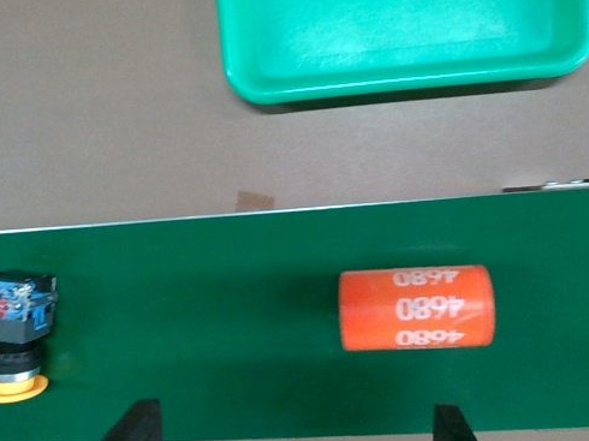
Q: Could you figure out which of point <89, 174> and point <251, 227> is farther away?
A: Point <89, 174>.
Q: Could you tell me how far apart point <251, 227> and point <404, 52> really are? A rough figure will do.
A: Approximately 0.17 m.
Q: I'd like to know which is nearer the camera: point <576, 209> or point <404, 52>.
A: Point <576, 209>.
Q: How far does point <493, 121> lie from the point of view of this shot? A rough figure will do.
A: Approximately 0.33 m.
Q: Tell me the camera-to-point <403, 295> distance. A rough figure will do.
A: Approximately 0.24 m.
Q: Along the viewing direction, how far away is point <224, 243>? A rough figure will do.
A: Approximately 0.30 m.
